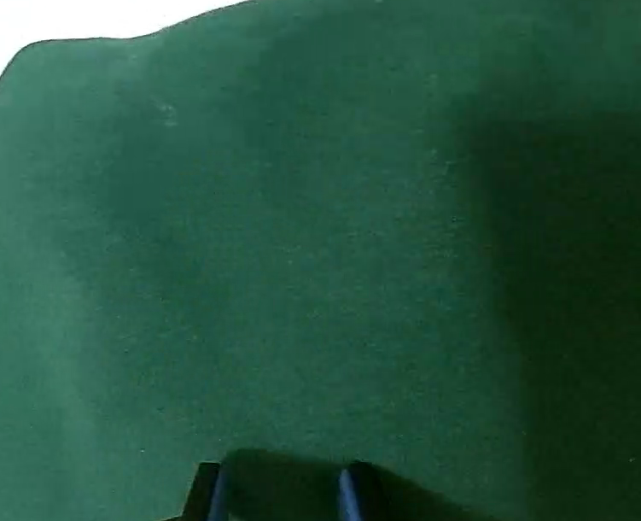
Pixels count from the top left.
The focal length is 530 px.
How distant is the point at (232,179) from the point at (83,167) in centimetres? Approx. 5.0 centimetres
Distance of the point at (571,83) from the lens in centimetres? Approx. 9.9 centimetres
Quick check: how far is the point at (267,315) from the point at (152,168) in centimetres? Approx. 5.2 centimetres
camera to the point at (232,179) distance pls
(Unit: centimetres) Approx. 12.6 centimetres
